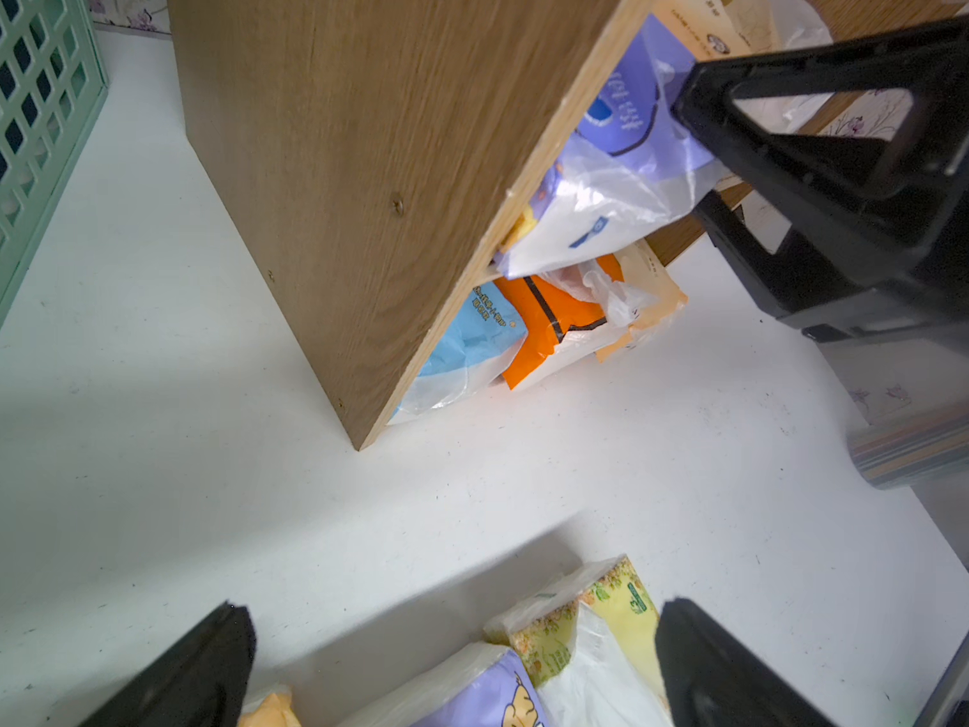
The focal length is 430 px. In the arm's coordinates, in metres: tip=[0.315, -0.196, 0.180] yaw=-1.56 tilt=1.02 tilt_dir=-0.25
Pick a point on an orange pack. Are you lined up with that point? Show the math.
Orange pack: pixel (565, 321)
Spot straight below the gripper: (338, 627)
Gap right in the picture ≈ 0.106 m
Gap up in the picture ≈ 0.157 m
Picture right, in the arm's axes = (cos(yaw), sin(yaw)) = (cos(-1.56), sin(-1.56)) = (0.011, -1.000)
Picture up, in the arm's axes = (-sin(yaw), cos(yaw)) = (1.000, 0.011)
Move = gap right × picture right + gap up × picture up = 0.106 × (0.011, -1.000) + 0.157 × (1.000, 0.011) = (0.158, -0.104) m
New position = tip + move = (0.315, -0.196) + (0.158, -0.104) = (0.473, -0.300) m
Length of the move = √(0.158² + (-0.104)²) = 0.189 m
Lined up (within 0.02 m)? 0.189 ≥ 0.02, so no
